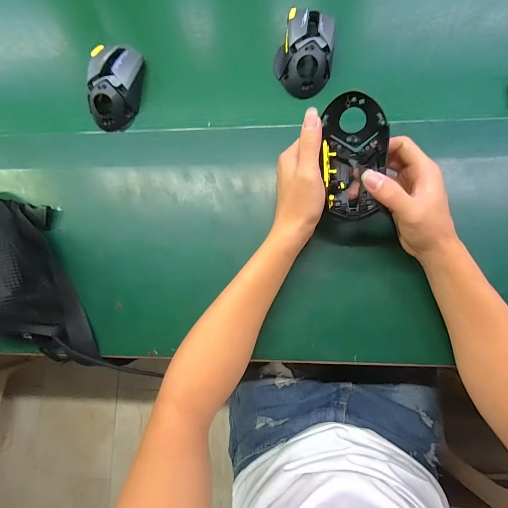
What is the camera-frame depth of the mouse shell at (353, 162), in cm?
29.3
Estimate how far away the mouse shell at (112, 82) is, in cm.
39.3
